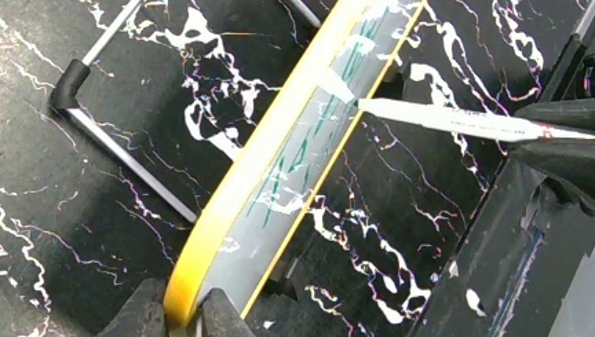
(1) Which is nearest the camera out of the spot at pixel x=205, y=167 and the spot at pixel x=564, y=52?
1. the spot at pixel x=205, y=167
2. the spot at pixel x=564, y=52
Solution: 1
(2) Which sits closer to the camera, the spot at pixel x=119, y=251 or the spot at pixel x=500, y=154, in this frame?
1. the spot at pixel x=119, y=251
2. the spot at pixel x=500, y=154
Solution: 1
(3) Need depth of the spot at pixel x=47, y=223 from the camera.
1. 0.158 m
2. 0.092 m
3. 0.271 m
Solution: 3
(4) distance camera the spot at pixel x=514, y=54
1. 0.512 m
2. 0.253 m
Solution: 1
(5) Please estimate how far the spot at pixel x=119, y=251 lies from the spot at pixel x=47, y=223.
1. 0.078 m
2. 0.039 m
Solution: 2
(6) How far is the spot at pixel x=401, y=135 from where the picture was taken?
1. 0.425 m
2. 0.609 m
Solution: 1
